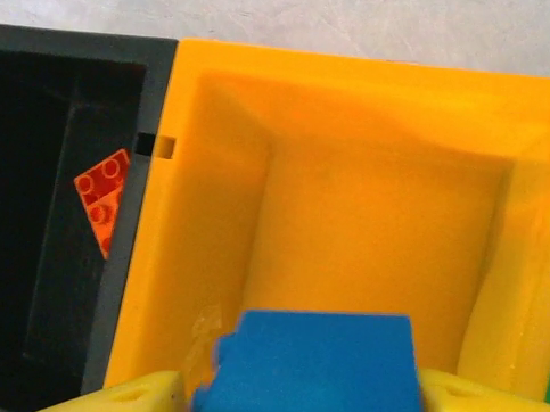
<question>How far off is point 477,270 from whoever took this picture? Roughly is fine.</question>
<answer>18 cm</answer>
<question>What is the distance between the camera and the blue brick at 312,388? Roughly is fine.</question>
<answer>8 cm</answer>
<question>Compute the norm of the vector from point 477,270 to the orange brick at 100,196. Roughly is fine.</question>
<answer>17 cm</answer>
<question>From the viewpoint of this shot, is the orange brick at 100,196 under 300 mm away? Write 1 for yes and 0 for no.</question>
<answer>1</answer>
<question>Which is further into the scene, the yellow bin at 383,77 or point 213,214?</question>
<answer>Point 213,214</answer>
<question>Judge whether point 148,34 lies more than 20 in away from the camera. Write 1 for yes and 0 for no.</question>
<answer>0</answer>
